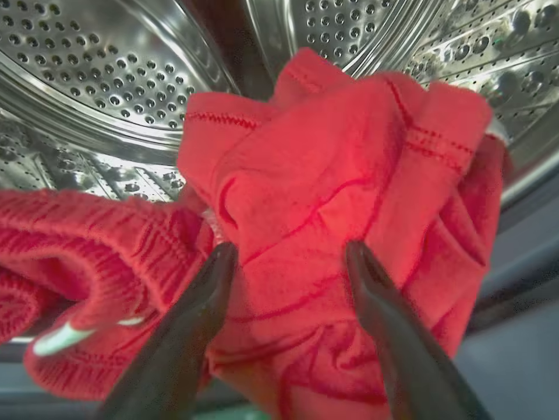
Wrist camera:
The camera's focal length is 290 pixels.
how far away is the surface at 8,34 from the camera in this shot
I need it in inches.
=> 10.1 inches from the camera.
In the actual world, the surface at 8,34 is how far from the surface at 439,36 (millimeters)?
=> Looks like 404 millimeters.
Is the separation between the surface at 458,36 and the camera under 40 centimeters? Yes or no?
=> yes
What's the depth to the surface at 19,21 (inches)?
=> Estimated at 10.0 inches.
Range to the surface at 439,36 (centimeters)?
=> About 28.0 centimeters.
